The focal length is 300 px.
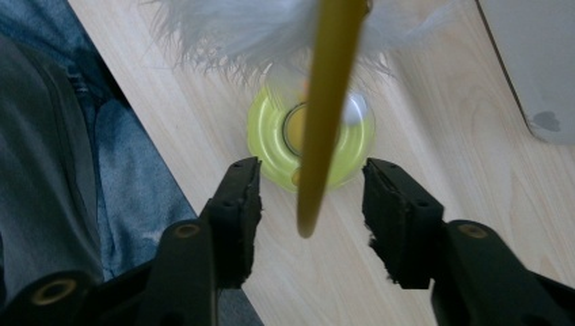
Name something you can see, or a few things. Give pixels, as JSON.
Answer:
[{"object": "yellow-green toy", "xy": [271, 132]}, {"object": "yellow stick", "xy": [331, 101]}, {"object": "white feather tuft", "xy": [271, 31]}]

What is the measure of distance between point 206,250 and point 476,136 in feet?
0.848

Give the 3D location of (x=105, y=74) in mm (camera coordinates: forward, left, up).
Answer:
(313, 194, 95)

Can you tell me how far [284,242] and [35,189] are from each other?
0.658 ft

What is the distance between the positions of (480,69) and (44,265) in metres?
0.399

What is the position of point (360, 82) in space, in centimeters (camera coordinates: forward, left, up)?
(23.9, -5.9, 6.5)

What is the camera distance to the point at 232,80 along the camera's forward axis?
0.779 feet

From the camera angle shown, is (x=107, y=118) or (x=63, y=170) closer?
(x=63, y=170)

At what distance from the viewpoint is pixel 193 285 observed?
54 millimetres

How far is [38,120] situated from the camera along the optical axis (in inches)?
8.88

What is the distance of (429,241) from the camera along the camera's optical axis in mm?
73

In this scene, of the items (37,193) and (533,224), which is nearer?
(37,193)

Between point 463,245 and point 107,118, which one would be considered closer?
point 463,245

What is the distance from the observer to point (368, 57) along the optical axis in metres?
0.237

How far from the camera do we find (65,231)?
25.1cm

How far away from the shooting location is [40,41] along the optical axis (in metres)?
0.263

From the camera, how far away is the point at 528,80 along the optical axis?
22.0cm

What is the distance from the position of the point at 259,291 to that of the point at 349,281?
8.0 cm
